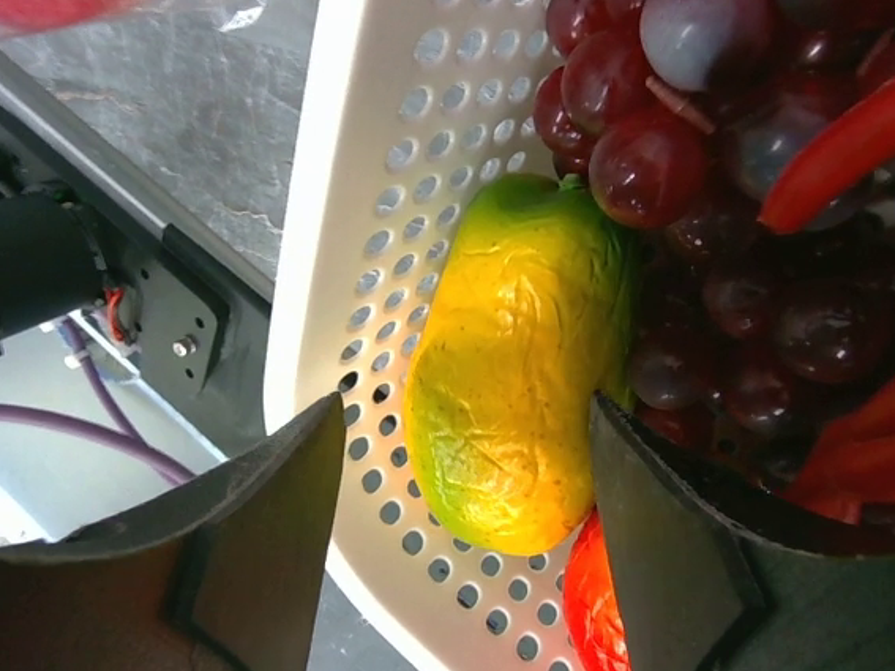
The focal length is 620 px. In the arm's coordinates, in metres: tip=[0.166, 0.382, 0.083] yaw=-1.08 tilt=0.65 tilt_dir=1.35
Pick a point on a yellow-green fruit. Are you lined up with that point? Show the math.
Yellow-green fruit: pixel (516, 360)
Going straight down, the gripper lands at: (470, 404)
Error right in the picture ≈ 0.009 m
Error up in the picture ≈ 0.013 m
Picture right, in the arm's axes = (cos(yaw), sin(yaw)) = (cos(-1.08), sin(-1.08)) = (0.471, -0.882)
Picture up, in the arm's axes = (-sin(yaw), cos(yaw)) = (0.882, 0.471)
Move = error right · picture right + error up · picture up = 0.009 · (0.471, -0.882) + 0.013 · (0.882, 0.471) = (0.016, -0.002) m
Goal = tip + move = (0.166, 0.382) + (0.016, -0.002) = (0.182, 0.380) m
Length of the move = √(0.016² + (-0.002)²) = 0.016 m
Lined up (within 0.02 m)? 0.016 < 0.02, so yes
